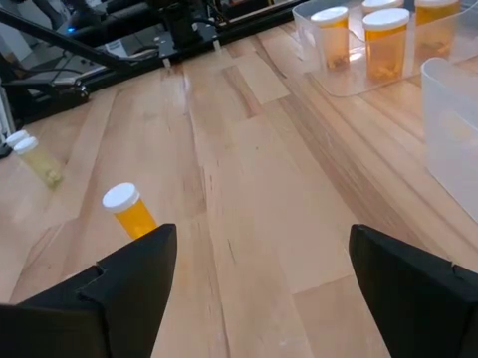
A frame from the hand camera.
The off-center distance of the round white cap located at (120, 198) from the gripper centerline is 9.6 centimetres to the left.
Looking down the gripper's axis, the fingertips are behind the round white cap located at (120, 198) by 12.2 centimetres.
